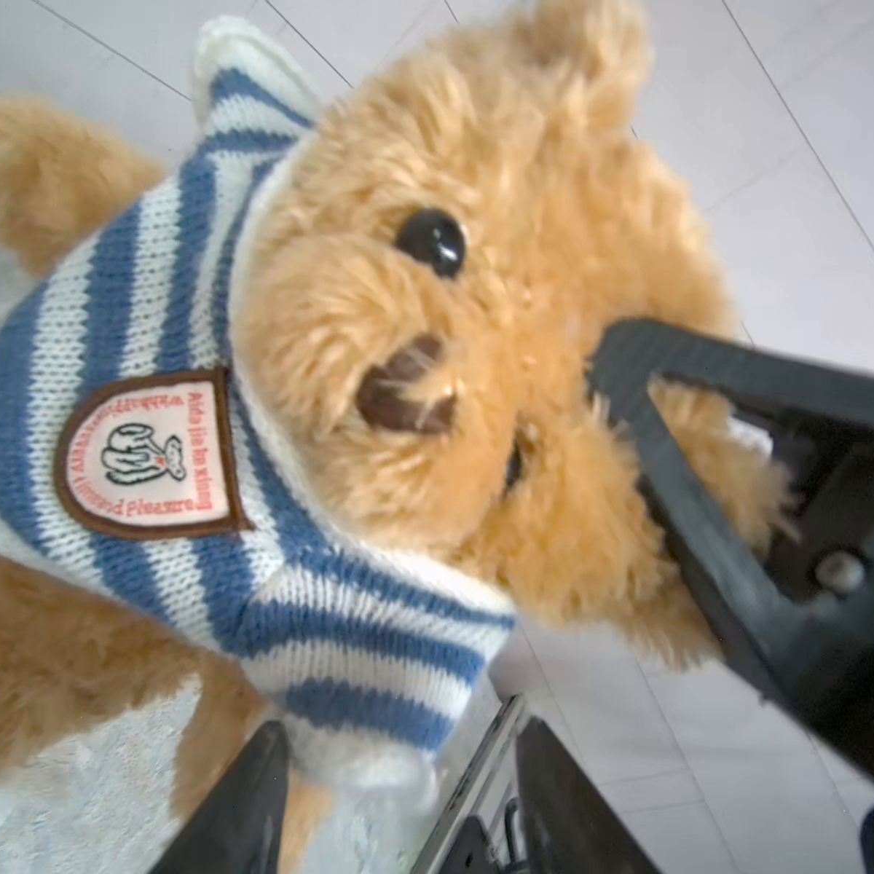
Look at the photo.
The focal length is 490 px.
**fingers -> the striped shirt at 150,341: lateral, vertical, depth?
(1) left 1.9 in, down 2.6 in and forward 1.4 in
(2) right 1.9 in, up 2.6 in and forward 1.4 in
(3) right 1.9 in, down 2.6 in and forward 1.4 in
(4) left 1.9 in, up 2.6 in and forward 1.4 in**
4

